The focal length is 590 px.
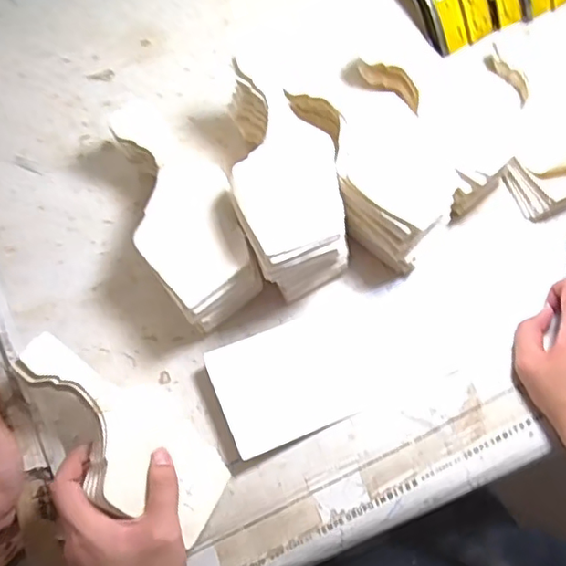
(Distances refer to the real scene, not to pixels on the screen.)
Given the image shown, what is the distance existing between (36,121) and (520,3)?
1.668 feet

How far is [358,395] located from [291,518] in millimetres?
118

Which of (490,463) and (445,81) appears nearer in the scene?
(490,463)

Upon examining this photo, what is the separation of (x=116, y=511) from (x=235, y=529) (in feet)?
0.35

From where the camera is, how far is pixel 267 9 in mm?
628

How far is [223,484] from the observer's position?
477 mm

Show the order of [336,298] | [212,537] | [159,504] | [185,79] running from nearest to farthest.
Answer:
1. [159,504]
2. [212,537]
3. [336,298]
4. [185,79]

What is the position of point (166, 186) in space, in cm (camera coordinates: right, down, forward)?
(-9.8, -8.1, 50.0)

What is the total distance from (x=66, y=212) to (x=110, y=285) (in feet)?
0.29

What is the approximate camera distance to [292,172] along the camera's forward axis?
0.47 m

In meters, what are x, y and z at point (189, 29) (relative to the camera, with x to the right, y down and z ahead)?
(-0.098, -0.266, 0.622)

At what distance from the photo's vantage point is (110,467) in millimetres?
445

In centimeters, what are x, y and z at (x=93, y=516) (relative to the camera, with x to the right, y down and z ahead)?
(-13.8, 17.0, 43.2)

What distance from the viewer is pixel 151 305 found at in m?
0.55

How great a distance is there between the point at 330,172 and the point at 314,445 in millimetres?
232

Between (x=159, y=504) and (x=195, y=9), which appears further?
(x=195, y=9)

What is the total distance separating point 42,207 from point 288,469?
1.117ft

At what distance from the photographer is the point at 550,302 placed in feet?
1.72

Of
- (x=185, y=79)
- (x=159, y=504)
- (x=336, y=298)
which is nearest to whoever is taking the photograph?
(x=159, y=504)

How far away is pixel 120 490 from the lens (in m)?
0.44

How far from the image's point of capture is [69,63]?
0.61 m

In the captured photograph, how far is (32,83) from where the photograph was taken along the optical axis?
0.61 meters
